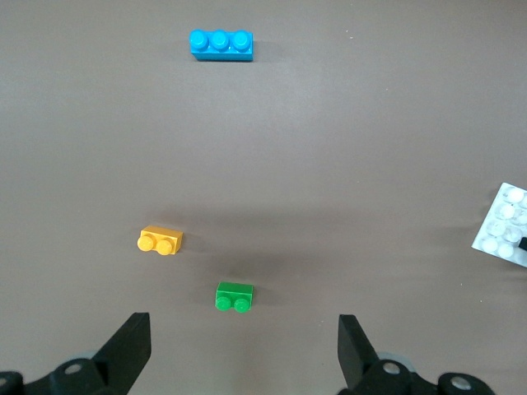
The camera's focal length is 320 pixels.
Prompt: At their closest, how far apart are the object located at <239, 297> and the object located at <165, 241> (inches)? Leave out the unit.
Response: 4

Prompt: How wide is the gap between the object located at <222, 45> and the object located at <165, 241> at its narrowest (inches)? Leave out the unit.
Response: 11

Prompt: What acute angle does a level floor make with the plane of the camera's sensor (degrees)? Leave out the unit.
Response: 10

